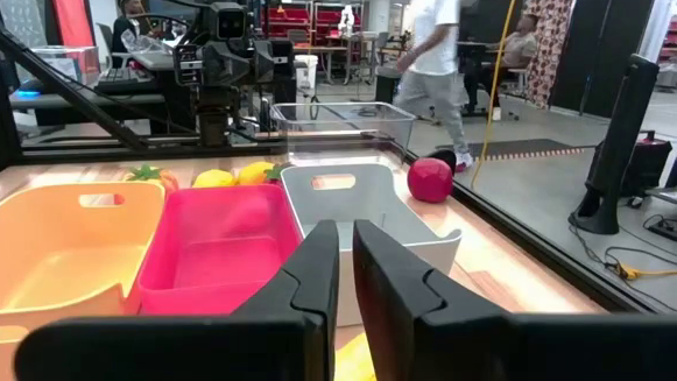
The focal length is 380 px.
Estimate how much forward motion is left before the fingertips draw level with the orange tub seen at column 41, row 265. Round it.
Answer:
Something like 9 in.
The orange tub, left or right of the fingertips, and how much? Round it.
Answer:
Estimate: 11 in left.
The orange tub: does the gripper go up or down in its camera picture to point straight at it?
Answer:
Needs to go down.
